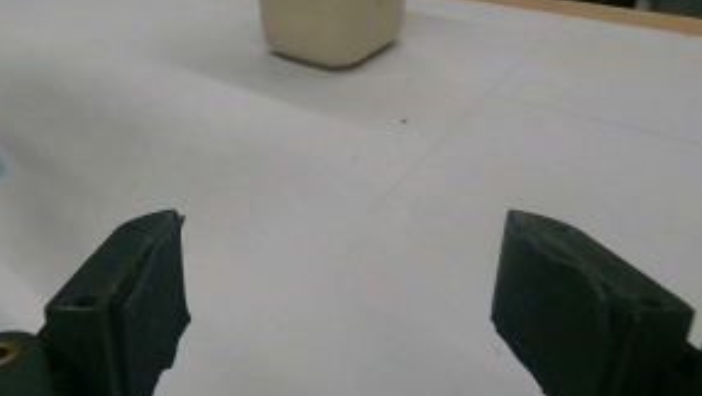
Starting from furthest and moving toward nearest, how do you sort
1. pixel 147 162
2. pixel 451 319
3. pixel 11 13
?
pixel 11 13, pixel 147 162, pixel 451 319

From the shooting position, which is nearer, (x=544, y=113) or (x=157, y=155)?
(x=157, y=155)

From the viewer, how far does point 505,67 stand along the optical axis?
35.6cm

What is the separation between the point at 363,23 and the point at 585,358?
29.3cm

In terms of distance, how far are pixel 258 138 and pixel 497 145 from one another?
4.93 inches

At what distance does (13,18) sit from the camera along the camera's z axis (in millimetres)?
457

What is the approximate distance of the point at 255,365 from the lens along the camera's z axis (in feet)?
0.572

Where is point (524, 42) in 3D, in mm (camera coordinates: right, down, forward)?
(118, -106, 386)

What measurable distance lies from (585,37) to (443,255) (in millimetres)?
252

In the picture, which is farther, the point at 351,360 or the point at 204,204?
the point at 204,204

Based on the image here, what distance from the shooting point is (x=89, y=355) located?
2.55 inches

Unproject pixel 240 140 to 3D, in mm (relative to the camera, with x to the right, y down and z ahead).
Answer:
(-60, -31, 288)

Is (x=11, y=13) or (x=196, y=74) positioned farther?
(x=11, y=13)

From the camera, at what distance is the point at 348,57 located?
13.61 inches

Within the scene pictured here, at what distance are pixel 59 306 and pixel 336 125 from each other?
9.59 inches

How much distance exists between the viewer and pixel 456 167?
0.877ft

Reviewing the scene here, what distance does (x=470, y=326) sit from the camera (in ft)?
0.621

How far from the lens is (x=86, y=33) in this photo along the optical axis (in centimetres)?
42.2

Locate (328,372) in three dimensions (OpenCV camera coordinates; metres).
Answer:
(-0.007, 0.058, 0.173)

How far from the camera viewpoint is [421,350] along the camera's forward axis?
0.181m

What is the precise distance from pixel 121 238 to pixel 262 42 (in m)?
0.336

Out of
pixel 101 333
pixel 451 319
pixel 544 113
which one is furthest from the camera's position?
pixel 544 113

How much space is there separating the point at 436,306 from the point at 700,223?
0.122m
